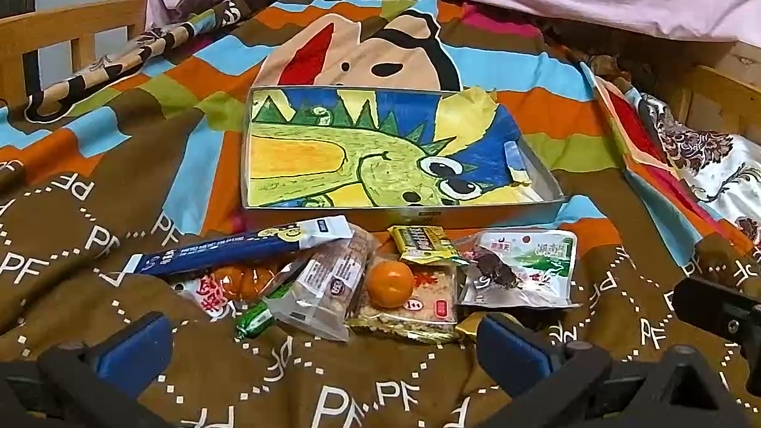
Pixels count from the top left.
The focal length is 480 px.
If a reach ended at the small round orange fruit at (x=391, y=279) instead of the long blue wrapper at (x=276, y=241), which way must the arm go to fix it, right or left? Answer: left
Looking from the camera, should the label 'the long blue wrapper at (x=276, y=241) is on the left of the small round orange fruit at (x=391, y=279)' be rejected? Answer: no
